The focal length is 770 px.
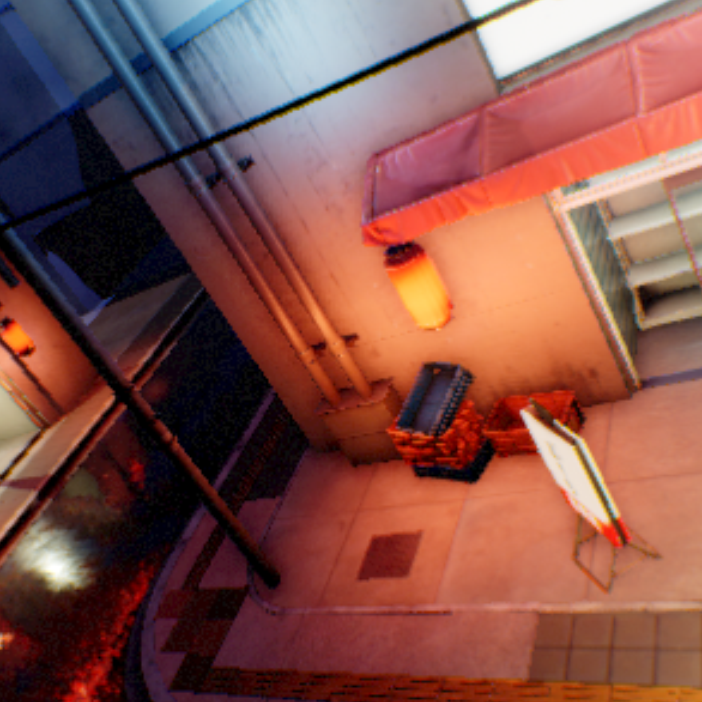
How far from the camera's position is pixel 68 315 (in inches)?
298

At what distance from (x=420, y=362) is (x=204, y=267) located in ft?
9.92

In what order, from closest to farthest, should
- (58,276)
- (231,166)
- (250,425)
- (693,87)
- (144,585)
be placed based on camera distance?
(693,87) < (231,166) < (144,585) < (250,425) < (58,276)

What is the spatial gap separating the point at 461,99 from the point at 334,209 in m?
1.87

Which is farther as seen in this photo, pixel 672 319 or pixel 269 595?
pixel 672 319

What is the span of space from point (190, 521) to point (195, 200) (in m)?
5.33

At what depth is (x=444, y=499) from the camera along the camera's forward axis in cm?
918

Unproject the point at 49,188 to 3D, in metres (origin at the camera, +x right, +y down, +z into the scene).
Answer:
(-9.54, -5.07, 23.31)

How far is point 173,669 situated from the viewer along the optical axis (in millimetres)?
8914

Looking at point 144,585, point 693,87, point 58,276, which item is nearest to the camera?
point 693,87

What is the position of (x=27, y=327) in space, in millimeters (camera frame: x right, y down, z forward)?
(-8014, -568, 18099)

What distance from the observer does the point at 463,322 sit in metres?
9.17

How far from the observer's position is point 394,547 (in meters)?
8.89

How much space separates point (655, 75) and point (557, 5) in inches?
47.4

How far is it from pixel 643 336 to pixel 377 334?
326cm

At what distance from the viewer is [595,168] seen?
262 inches

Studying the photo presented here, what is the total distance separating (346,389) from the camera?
10.3 meters

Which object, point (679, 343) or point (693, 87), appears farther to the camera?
point (679, 343)

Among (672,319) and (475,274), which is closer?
(475,274)

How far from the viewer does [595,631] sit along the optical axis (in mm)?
6827

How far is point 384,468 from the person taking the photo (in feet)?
33.7

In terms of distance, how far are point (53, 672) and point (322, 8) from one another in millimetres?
9278

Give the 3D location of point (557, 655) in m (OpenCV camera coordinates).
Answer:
(1.75, 2.66, 6.79)
